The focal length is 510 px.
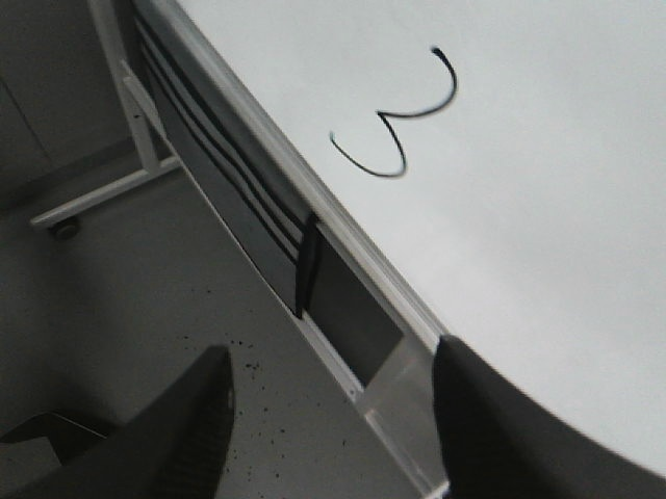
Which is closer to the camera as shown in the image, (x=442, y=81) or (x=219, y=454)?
(x=219, y=454)

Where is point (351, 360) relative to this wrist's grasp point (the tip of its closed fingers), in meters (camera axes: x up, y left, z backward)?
(-0.123, -0.017, -0.530)

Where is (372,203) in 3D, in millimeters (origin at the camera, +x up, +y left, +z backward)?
(23, -23, -334)

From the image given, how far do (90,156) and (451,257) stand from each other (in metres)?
1.127

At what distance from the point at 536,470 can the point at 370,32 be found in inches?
11.53

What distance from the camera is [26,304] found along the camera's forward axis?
1125 mm

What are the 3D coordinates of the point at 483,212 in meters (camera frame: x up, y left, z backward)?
(0.015, -0.082, -0.286)

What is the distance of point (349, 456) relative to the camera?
1039 mm

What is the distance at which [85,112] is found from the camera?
3.563 ft

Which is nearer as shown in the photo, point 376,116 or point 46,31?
point 376,116

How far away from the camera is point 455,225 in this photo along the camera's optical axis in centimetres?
29.9

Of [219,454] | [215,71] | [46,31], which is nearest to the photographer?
[219,454]

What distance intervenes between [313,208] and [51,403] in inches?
37.03

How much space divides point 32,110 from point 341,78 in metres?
0.912

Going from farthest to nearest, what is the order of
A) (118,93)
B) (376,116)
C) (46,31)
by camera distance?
(118,93) > (46,31) > (376,116)

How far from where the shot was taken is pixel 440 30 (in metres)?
0.286

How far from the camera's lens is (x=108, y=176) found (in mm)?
1248

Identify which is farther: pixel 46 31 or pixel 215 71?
pixel 46 31

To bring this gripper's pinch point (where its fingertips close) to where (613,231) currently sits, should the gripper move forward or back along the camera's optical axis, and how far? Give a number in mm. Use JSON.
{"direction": "forward", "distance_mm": 129}

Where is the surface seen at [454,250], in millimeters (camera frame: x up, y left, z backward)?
(-7, -69, -302)

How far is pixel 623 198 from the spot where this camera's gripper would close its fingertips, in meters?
0.189

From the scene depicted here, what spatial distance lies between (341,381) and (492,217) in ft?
1.548

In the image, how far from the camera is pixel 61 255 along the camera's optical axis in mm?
1187

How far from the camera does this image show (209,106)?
21.62 inches

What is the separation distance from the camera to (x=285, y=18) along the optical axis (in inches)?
14.00

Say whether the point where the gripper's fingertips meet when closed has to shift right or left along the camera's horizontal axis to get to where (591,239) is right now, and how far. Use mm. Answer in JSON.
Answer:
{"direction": "right", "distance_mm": 125}

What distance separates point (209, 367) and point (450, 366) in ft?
0.154
